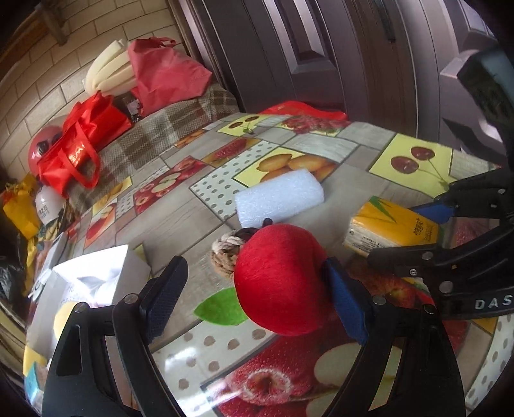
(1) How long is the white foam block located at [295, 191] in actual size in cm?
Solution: 9 centimetres
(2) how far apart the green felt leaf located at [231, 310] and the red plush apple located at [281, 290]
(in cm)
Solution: 7 centimetres
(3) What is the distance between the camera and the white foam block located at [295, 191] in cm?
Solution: 19 centimetres
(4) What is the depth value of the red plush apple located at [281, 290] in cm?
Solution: 9 centimetres
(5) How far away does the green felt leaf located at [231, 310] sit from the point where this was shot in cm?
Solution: 14 centimetres
